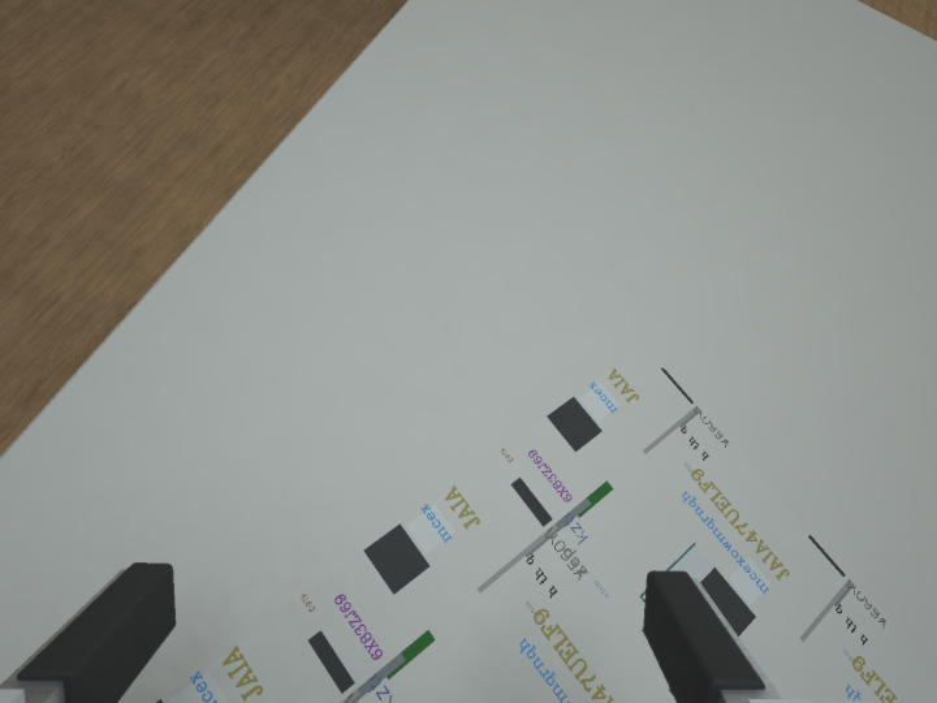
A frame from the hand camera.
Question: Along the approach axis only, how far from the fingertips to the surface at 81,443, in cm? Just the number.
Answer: 10.9

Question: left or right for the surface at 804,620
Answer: right

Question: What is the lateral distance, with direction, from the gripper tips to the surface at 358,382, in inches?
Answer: left 1.3

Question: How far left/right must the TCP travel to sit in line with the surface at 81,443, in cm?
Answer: left 13.5

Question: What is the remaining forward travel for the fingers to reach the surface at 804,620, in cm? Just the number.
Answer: 12.4

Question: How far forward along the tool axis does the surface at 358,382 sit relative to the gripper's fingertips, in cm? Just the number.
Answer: 14.6

